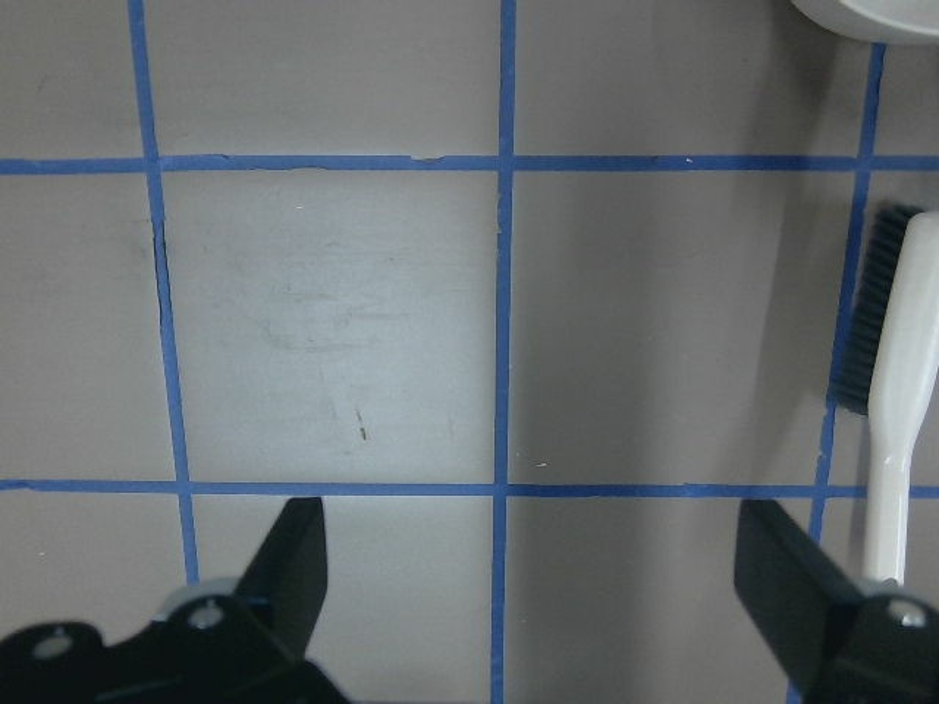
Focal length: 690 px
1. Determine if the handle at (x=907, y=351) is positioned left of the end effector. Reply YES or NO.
NO
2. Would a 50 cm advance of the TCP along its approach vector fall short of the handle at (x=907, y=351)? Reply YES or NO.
NO
